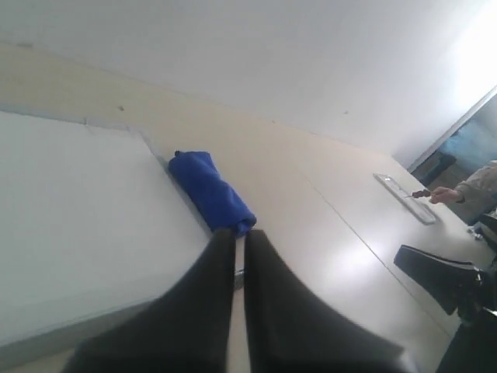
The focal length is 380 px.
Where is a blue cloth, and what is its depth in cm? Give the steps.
Location: (210, 192)
Edges: (194, 204), (225, 181)
Apparent span = √((225 - 194)² + (204 - 181)²) = 39 px
Real span ≈ 5.4 cm
Depth = focal length · real span / apparent span = 380 · 5.4 / 39 = 52.6 cm
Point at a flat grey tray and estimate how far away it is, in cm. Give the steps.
Location: (404, 198)
Edges: (382, 174), (433, 223)
Apparent span = √((433 - 382)² + (223 - 174)²) = 71 px
Real span ≈ 21.8 cm
Depth = focal length · real span / apparent span = 380 · 21.8 / 71 = 116.7 cm
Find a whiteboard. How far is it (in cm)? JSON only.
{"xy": [78, 202], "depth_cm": 42.7}
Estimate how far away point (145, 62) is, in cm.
71.3
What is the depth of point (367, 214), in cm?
91.6
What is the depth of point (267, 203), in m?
0.668
